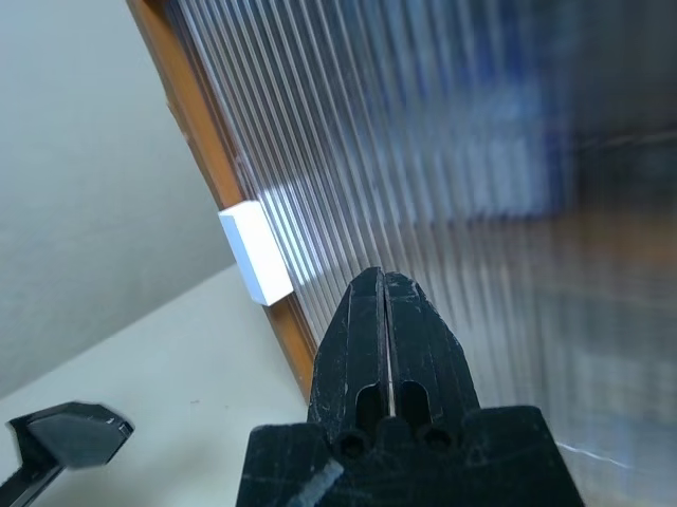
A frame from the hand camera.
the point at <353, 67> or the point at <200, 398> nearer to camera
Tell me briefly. It looks like the point at <353, 67> is nearer.
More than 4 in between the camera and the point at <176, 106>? yes
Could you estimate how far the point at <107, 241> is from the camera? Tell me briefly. 23.3 in or so.
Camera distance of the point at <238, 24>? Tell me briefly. It's about 6.7 in away.
